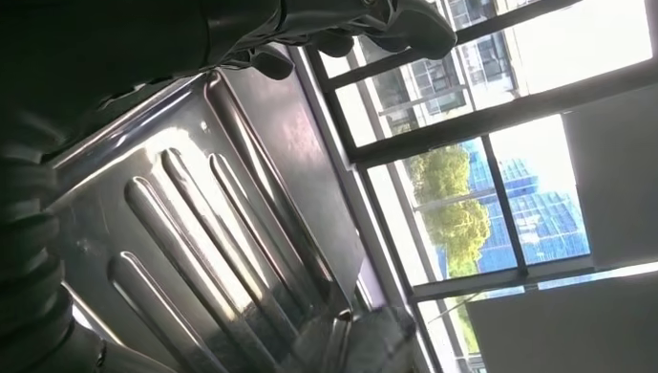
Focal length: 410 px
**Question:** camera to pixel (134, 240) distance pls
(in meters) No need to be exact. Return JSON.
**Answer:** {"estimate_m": 0.24}

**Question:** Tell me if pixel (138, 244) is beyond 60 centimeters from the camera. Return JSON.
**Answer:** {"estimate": false}

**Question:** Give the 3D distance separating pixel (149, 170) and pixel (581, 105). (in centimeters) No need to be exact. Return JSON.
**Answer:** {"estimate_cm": 230}

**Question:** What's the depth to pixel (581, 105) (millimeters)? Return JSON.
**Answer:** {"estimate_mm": 2051}

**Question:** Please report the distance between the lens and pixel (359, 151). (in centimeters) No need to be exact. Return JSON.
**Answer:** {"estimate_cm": 249}

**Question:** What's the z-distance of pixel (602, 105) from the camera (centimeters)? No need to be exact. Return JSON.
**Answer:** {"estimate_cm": 202}

